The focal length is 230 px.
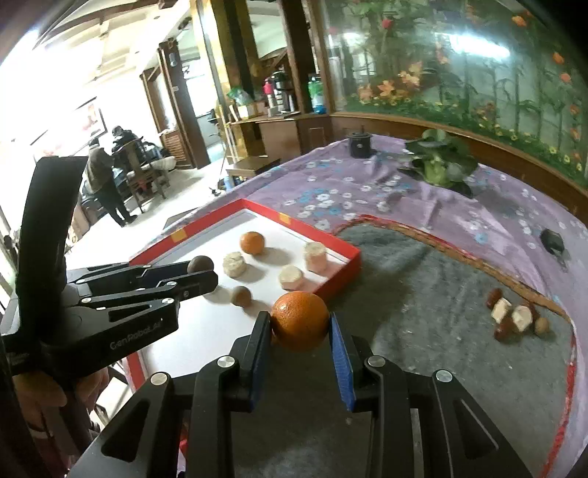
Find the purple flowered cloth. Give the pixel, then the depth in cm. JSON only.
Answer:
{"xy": [331, 184], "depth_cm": 43.3}

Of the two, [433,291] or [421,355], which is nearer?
[421,355]

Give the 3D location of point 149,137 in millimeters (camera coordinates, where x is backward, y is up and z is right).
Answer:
(-3362, 2510, -2975)

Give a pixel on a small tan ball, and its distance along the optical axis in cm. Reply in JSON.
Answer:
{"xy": [241, 296], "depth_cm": 21.9}

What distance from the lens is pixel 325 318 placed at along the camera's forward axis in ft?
0.374

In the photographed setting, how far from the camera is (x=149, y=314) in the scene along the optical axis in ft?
0.297

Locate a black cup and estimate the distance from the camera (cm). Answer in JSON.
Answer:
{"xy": [359, 144], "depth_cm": 50.2}

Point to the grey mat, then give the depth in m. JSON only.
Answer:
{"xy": [441, 331], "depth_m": 0.180}

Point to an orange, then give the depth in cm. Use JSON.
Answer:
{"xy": [300, 325], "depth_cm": 10.8}

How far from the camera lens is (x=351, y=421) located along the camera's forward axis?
141 mm

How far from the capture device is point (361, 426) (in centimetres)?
13.6

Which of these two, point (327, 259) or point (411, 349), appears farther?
point (327, 259)

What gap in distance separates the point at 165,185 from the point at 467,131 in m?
3.747

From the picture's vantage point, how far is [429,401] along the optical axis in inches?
2.23

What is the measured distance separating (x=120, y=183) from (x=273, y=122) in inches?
102.61

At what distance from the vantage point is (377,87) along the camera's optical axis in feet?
3.275

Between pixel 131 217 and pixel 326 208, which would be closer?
pixel 326 208

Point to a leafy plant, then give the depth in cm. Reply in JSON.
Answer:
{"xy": [441, 162], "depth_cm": 33.1}

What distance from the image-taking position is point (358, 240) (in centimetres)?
28.7

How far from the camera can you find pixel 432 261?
0.786 feet

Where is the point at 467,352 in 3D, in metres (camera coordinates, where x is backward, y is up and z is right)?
(-0.157, -0.086, 0.162)

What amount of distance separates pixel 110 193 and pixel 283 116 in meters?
2.277

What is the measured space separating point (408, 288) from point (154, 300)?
232mm
